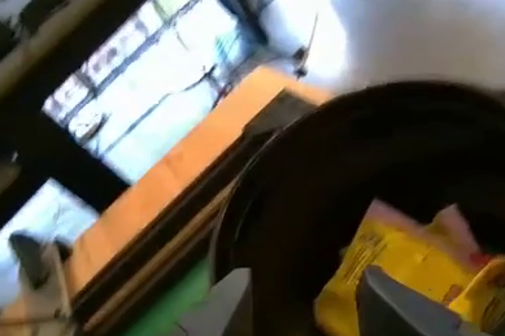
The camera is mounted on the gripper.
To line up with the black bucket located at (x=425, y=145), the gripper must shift right.
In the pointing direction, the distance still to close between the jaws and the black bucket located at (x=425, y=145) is 127 mm.
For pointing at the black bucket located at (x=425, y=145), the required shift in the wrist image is up.
